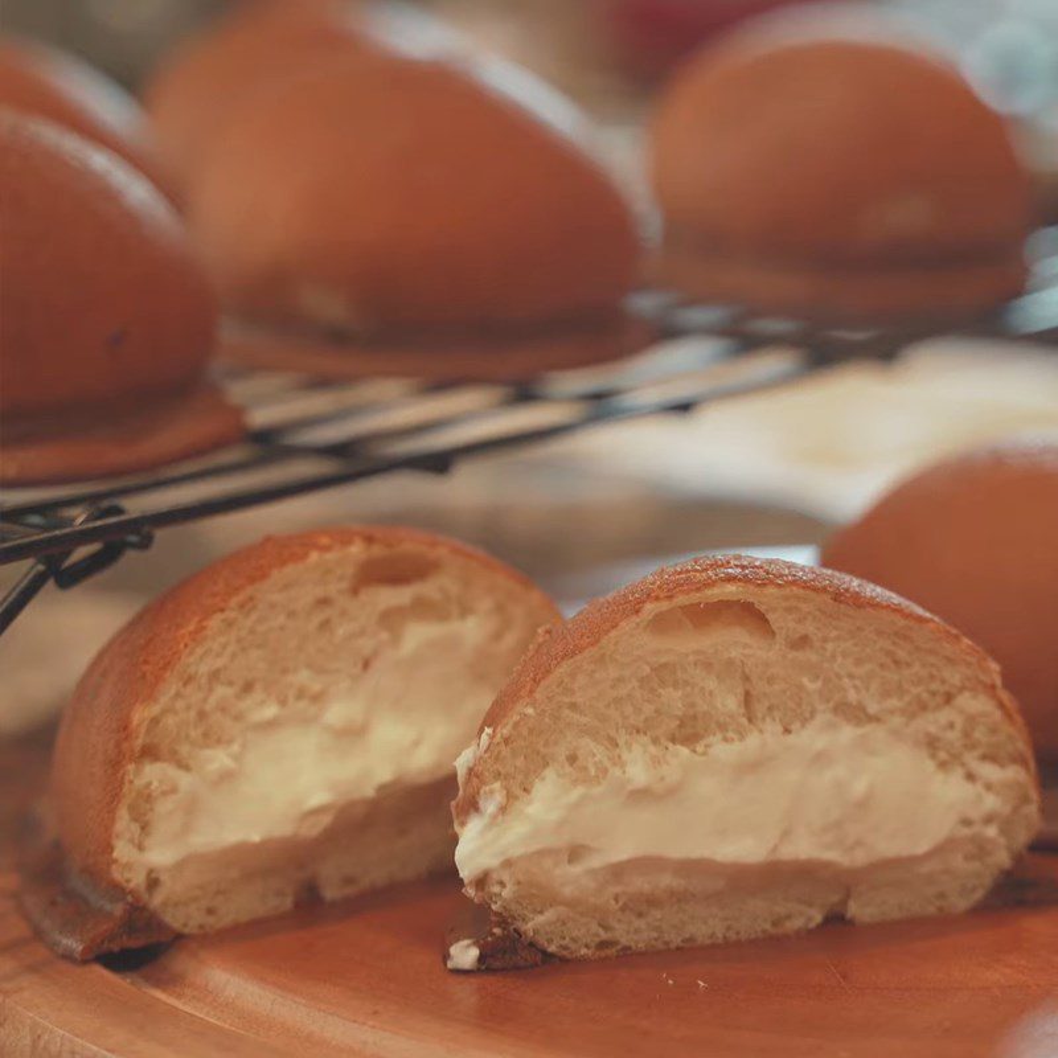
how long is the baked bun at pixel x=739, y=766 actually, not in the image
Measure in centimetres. 9.3 cm
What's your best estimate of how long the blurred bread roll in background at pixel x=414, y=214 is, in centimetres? 9.4 cm
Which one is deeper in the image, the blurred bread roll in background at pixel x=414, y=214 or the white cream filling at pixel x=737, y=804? the blurred bread roll in background
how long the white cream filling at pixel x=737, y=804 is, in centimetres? 8.4 cm
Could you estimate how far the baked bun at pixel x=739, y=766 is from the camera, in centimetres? 42.3 cm
